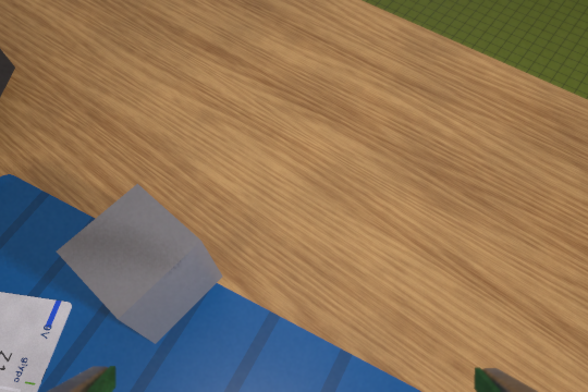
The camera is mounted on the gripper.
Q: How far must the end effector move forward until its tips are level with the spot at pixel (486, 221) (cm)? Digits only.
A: 15.9
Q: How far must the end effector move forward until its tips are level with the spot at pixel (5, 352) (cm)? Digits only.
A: 13.2
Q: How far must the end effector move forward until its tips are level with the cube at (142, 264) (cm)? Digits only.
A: 10.0
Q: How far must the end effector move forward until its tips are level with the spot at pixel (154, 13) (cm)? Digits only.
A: 29.6
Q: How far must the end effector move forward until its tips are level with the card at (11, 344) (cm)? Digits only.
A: 13.4
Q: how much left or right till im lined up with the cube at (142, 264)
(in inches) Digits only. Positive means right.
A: -3.1
